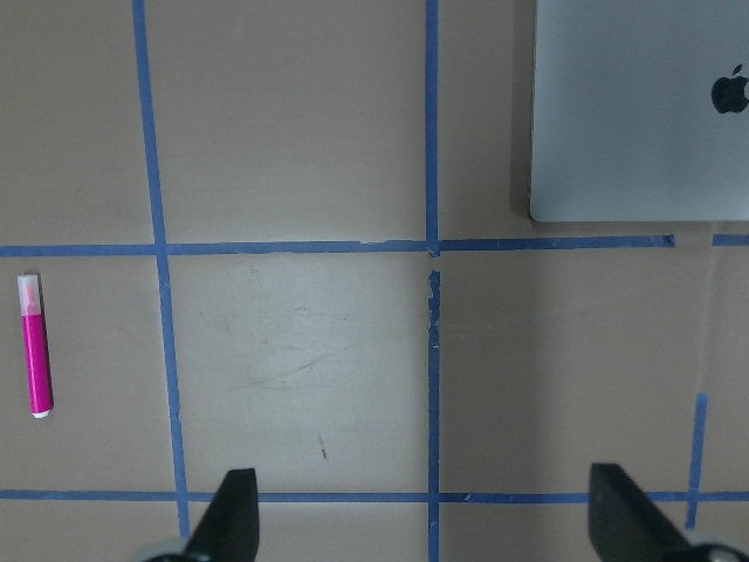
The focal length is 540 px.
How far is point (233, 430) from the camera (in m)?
0.503
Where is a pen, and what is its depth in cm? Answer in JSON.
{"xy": [35, 340], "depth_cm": 48.6}
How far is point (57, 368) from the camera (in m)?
0.498
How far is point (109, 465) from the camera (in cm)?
51.3
